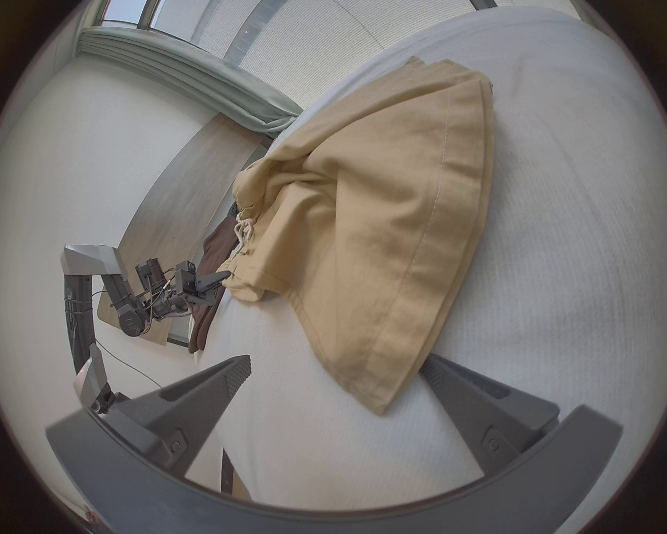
Q1. Say whether the spot at pixel x=431, y=148 is located less than 4 cm from the camera that shot this.
Options: No | Yes
A1. No

Q2. which of the spot at pixel x=313, y=185 and the spot at pixel x=450, y=323 does the camera see from farther away
Options: the spot at pixel x=450, y=323 | the spot at pixel x=313, y=185
A2. the spot at pixel x=313, y=185

Q3. So is the spot at pixel x=311, y=148 further from the camera than 30 cm, would you say?
Options: No | Yes
A3. No

Q4. Checking: how far is the spot at pixel x=277, y=171 from my camera right now?
Options: 14.3 cm | 21.3 cm | 9.5 cm | 6.4 cm
A4. 21.3 cm

Q5. How far away does the spot at pixel x=424, y=121 sit from the point where this was shot?
Options: 7.7 cm | 12.3 cm
A5. 7.7 cm

Q6. camera to the spot at pixel x=389, y=123 distance pls
Options: 19.5 cm | 9.2 cm
A6. 9.2 cm

Q7. Using depth, how far is the spot at pixel x=424, y=121 from the spot at pixel x=450, y=323?
Options: 10.7 cm | 20.5 cm
A7. 10.7 cm

